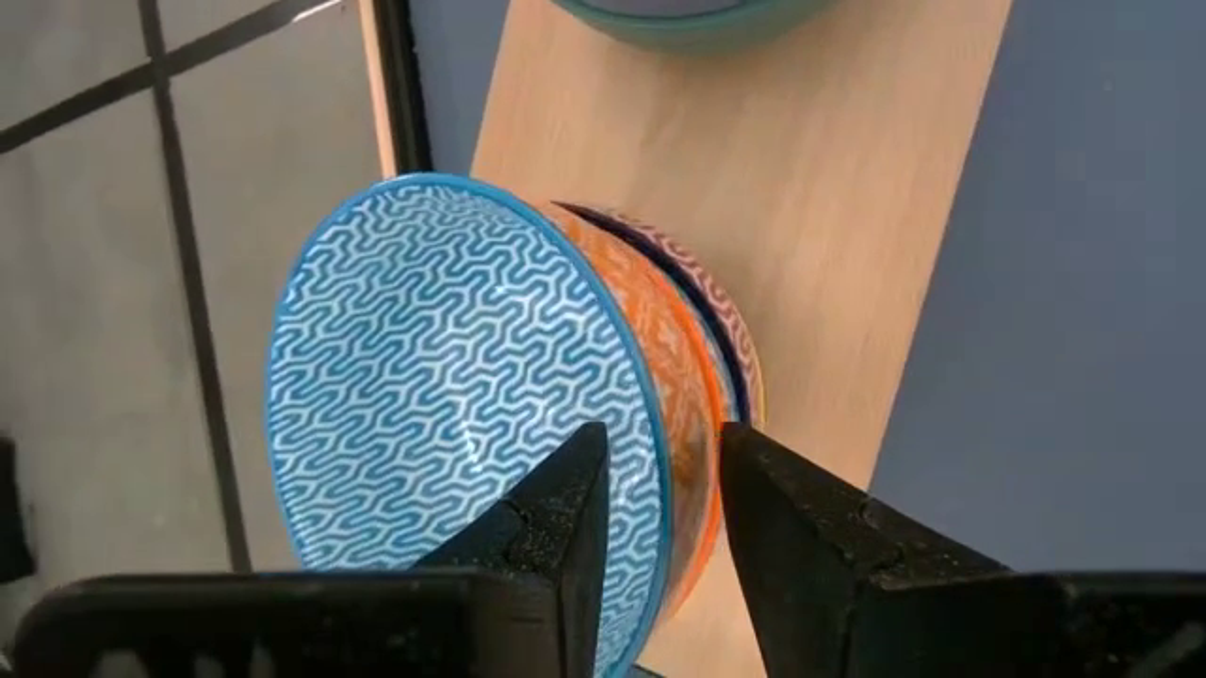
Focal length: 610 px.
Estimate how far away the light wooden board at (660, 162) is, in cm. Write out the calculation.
Physical size ≈ 19.2 cm
Opposite edges: (487, 112), (937, 244)
Size in the image = √((937 - 487)² + (244 - 112)²) = 469 px
Depth = focal length × physical size / size in the image = 610 × 19.2 / 469 = 25.0 cm
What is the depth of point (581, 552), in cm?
6.9
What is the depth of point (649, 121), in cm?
25.0
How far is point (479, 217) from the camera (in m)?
0.145
